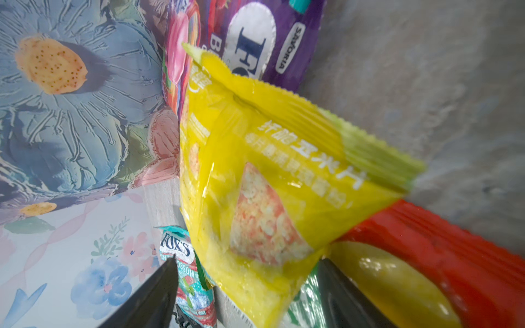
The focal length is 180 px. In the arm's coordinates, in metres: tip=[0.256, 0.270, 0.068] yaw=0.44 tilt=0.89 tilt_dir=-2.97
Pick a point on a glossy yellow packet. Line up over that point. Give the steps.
Glossy yellow packet: pixel (287, 175)
Where the gripper would land: (305, 227)
Error right in the picture: about 0.017 m (measured in the arm's xy plane; from this camera angle, the point appears left of the landing spot)
Error up in the picture: about 0.051 m
Picture right, in the arm's axes = (cos(yaw), sin(yaw)) = (cos(0.44), sin(0.44)) = (0.905, 0.426)
Picture up, in the arm's axes = (-sin(yaw), cos(yaw)) = (-0.426, 0.905)
Move = error right * picture right + error up * picture up = 0.017 * (0.905, 0.426) + 0.051 * (-0.426, 0.905) = (-0.006, 0.053) m
Target = tip + move = (0.256, 0.270) + (-0.006, 0.053) = (0.250, 0.323) m
Length of the move = sqrt((-0.006)^2 + 0.053^2) = 0.053 m
Already lined up (within 0.02 m)? 0.053 >= 0.02, so no
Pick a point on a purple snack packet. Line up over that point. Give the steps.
Purple snack packet: pixel (261, 34)
Where the gripper would land: (305, 227)
Error right in the picture: about -0.023 m
Error up in the picture: about 0.113 m
Picture right, in the arm's axes = (cos(yaw), sin(yaw)) = (cos(0.44), sin(0.44)) = (0.905, 0.426)
Picture up, in the arm's axes = (-sin(yaw), cos(yaw)) = (-0.426, 0.905)
Move = error right * picture right + error up * picture up = -0.023 * (0.905, 0.426) + 0.113 * (-0.426, 0.905) = (-0.069, 0.092) m
Target = tip + move = (0.256, 0.270) + (-0.069, 0.092) = (0.187, 0.362) m
Length of the move = sqrt((-0.069)^2 + 0.092^2) = 0.115 m
Already lined up (within 0.02 m)? 0.115 >= 0.02, so no
